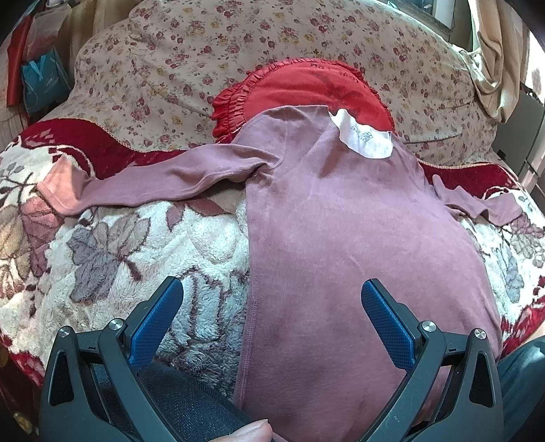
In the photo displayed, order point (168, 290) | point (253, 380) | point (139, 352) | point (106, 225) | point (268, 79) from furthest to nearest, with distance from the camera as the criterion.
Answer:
point (268, 79), point (106, 225), point (253, 380), point (168, 290), point (139, 352)

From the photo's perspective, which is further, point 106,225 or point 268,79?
point 268,79

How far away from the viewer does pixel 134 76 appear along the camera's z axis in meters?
0.390

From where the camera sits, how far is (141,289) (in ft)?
0.513

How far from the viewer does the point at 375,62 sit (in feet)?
1.425

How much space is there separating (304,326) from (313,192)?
0.563ft

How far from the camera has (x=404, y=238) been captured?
24.0 centimetres

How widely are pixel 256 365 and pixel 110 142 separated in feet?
1.524

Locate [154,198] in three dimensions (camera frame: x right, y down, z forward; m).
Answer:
(-0.144, -0.028, 0.233)

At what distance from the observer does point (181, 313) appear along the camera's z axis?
15.2cm

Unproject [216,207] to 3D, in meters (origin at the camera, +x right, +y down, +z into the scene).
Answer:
(-0.065, -0.016, 0.245)

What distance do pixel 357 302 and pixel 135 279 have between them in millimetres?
204

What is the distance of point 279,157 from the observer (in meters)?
0.286

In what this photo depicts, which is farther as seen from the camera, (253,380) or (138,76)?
(138,76)

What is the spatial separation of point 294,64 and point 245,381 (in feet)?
1.684

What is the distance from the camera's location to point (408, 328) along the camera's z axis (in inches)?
2.56

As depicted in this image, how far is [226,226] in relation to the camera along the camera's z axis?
0.222 meters

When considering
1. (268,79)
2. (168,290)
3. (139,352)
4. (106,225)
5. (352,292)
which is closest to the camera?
(139,352)

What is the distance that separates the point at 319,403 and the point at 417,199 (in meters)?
0.350

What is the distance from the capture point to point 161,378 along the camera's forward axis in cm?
10.1

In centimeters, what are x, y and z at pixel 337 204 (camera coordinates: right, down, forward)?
(8.4, -2.1, 26.7)

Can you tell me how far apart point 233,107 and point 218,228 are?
0.289 meters
